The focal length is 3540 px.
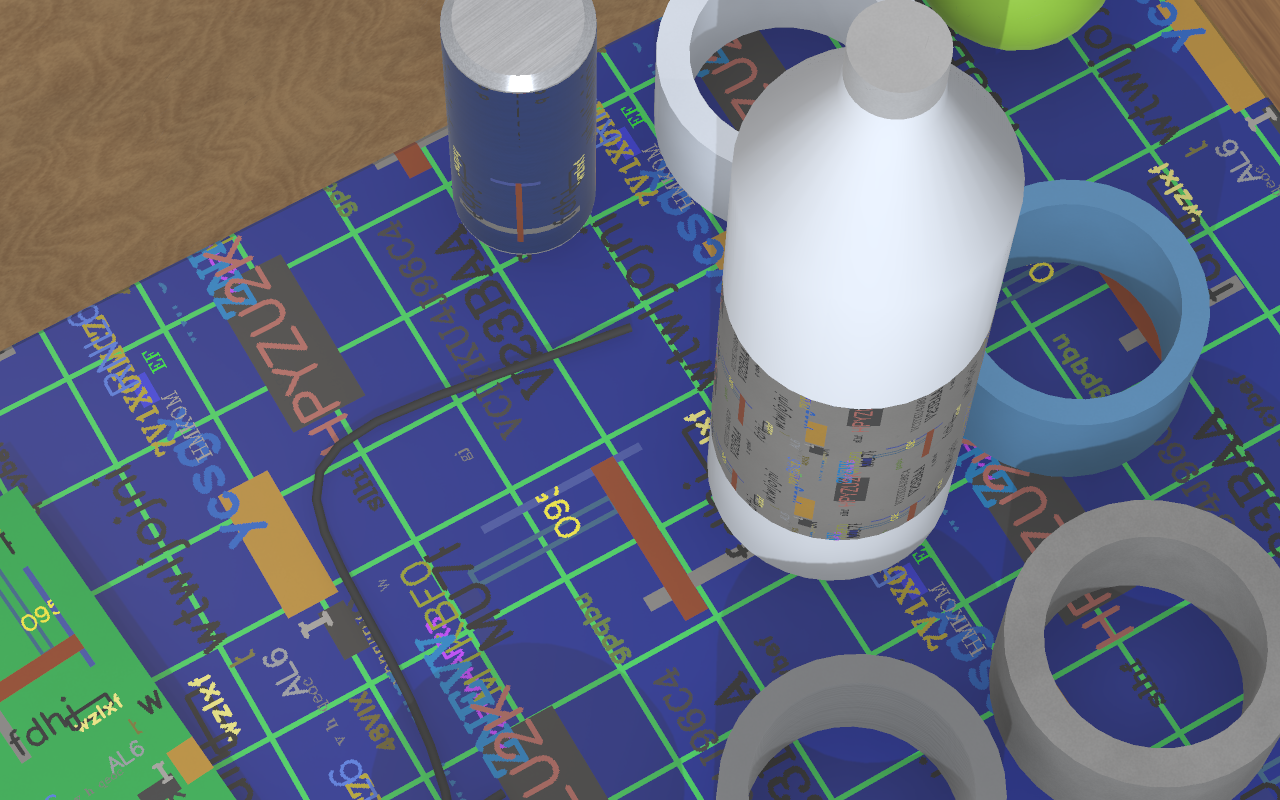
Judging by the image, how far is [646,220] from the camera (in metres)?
1.312

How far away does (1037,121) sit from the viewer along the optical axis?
52.41 inches

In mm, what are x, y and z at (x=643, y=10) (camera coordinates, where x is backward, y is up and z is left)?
(-2017, 222, -2)

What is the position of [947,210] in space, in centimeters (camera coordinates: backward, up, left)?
(-102.8, 5.5, -8.9)

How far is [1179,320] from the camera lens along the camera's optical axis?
1253 mm

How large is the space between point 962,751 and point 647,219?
0.247 m

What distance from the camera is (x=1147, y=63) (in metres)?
1.342

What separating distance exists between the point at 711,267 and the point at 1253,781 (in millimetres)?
271

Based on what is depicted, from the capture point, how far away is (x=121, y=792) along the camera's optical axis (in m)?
1.207

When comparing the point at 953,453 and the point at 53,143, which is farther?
the point at 53,143

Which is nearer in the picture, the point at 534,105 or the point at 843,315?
the point at 843,315

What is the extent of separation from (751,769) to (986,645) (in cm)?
10.9

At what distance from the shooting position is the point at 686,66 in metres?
1.284

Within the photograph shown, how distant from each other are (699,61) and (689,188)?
0.052 meters

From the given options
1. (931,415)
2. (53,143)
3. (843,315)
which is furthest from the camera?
(53,143)

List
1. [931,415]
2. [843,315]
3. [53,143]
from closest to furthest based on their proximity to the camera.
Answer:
[843,315]
[931,415]
[53,143]

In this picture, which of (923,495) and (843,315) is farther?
(923,495)

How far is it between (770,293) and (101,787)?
310 millimetres

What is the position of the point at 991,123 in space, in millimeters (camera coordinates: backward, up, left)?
(-1044, 82, -104)

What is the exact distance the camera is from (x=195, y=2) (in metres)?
1.745

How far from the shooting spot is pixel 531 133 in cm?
121.4

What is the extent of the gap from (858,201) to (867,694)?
240 mm

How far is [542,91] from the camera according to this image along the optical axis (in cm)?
118.8
